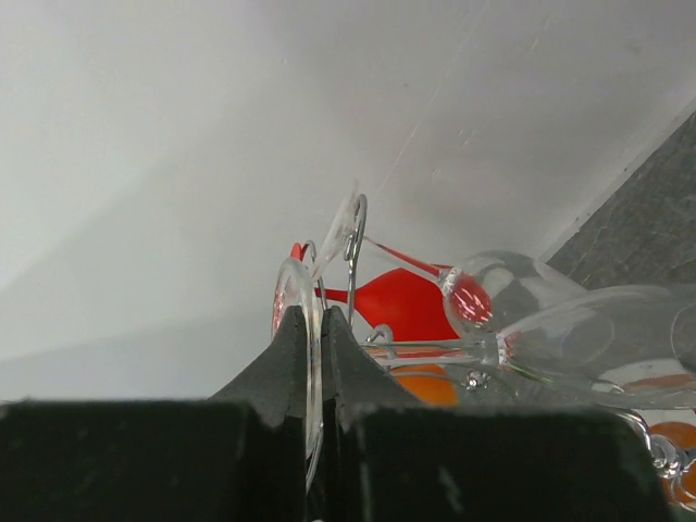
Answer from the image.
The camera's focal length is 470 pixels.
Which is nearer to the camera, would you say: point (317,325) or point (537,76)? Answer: point (317,325)
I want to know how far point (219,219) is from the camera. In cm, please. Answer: 60.6
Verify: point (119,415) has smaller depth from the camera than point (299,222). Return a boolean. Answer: True
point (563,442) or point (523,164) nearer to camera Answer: point (563,442)
